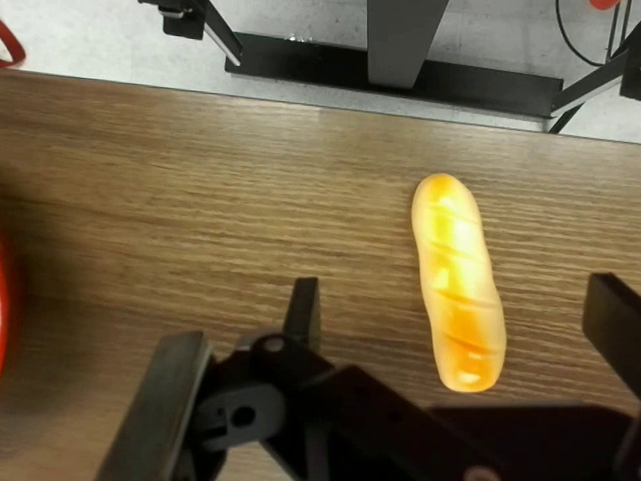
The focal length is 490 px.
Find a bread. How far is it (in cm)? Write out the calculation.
Pixel: (457, 278)
Opposite edges: (436, 174), (480, 390)
Apparent span = sqrt((480 - 436)^2 + (390 - 174)^2) = 220 px
Actual span: about 10.8 cm
Depth = focal length * actual span / apparent span = 490 * 10.8 / 220 = 24.1 cm
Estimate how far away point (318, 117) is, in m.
0.254
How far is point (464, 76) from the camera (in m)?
0.925
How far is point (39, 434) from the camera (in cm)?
27.0
